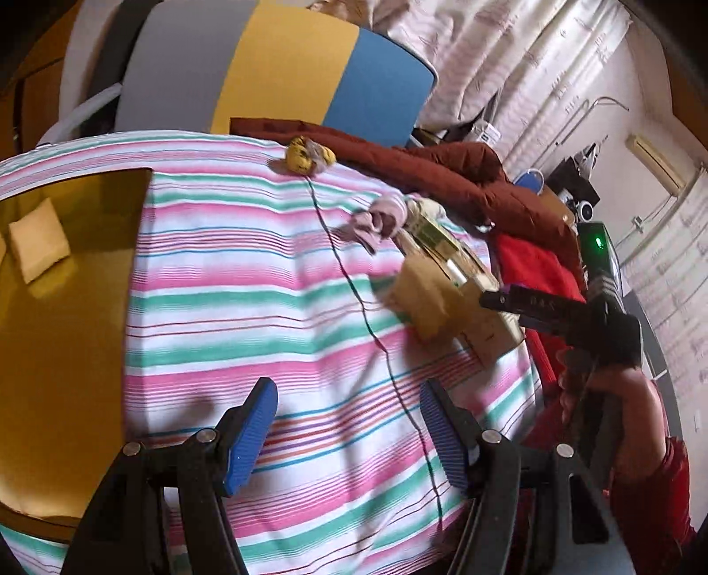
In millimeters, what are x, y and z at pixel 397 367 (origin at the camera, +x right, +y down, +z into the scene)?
(42, 50, 223)

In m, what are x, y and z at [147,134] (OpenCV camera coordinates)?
(-0.311, -0.269, 0.268)

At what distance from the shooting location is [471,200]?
46.3 cm

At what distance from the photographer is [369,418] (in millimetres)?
187

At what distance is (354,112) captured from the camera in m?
0.790

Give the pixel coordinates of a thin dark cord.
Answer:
(352, 286)

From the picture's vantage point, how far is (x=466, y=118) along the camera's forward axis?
0.987 meters

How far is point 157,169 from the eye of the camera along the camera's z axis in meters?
0.239

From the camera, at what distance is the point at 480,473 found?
62 millimetres

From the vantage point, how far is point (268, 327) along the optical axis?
19.8 centimetres

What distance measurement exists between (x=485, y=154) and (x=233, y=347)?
642mm

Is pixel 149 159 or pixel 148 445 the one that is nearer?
pixel 148 445

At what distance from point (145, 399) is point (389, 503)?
176mm

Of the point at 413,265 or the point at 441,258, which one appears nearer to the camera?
the point at 413,265

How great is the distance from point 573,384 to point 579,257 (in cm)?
46.6

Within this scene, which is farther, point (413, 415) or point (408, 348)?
point (408, 348)

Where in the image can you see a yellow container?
(65, 354)

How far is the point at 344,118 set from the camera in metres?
0.797

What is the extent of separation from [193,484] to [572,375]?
248 millimetres
